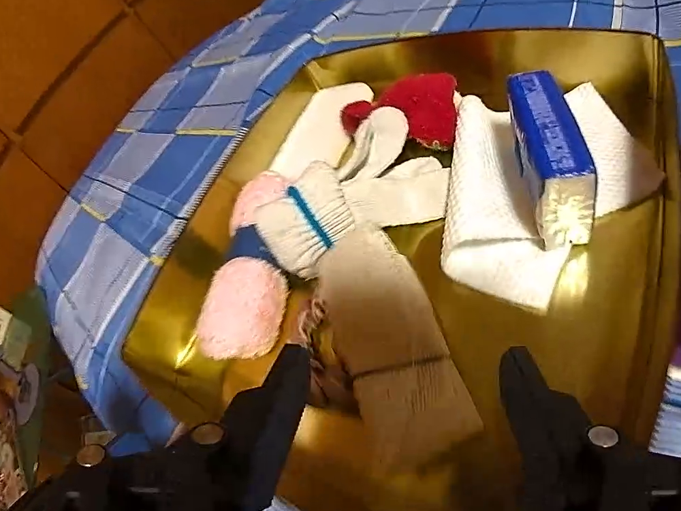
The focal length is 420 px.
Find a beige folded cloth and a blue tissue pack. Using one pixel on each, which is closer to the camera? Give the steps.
Beige folded cloth: at (400, 338), depth ≈ 18.4 cm
Blue tissue pack: at (550, 154), depth ≈ 16.0 cm
Compare the depths: 16.0 < 18.4
Answer: blue tissue pack
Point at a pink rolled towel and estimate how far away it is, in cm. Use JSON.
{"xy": [244, 311], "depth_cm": 21.9}
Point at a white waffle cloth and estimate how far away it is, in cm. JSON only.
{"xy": [489, 202], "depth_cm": 20.5}
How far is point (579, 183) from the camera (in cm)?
15.5
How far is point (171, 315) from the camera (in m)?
0.250
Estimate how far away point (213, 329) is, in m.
0.218
